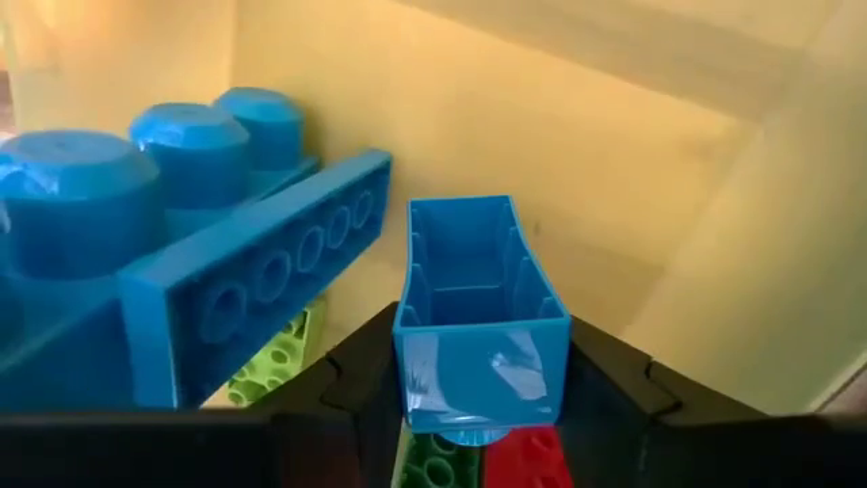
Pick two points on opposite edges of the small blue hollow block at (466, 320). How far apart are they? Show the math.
Physical span: about 3.2 cm
Opposite edges: (396, 320), (569, 320)
Span in the image = 569 - 396 = 173 px
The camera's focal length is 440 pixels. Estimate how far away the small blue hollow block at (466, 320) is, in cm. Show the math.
Depth = focal length * physical span / span in the image = 440 * 3.2 / 173 = 8.1 cm
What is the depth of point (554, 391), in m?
0.08
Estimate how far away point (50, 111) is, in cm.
16.9
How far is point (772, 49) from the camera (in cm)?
12.3
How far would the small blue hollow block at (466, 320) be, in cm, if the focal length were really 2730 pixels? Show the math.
Depth = focal length * physical span / span in the image = 2730 * 3.2 / 173 = 50.5 cm
